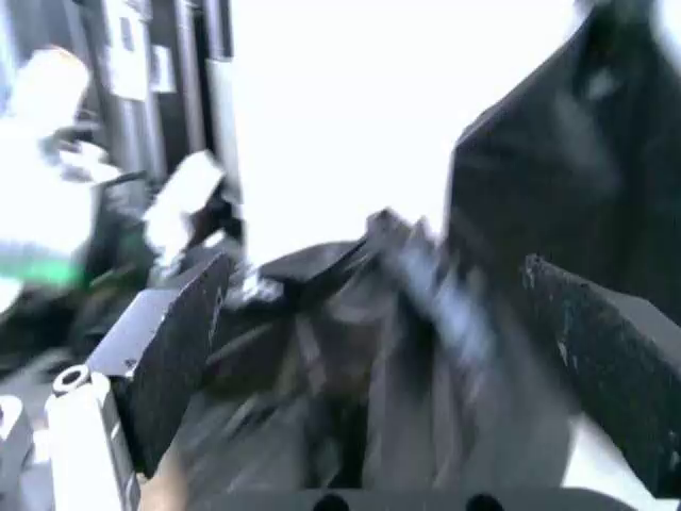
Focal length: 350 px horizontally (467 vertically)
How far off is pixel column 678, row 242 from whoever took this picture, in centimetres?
33.7 cm
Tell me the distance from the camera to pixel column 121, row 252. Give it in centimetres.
89.0 cm
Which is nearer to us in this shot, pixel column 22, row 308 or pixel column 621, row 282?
pixel column 621, row 282
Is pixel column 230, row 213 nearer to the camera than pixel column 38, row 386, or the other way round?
pixel column 38, row 386
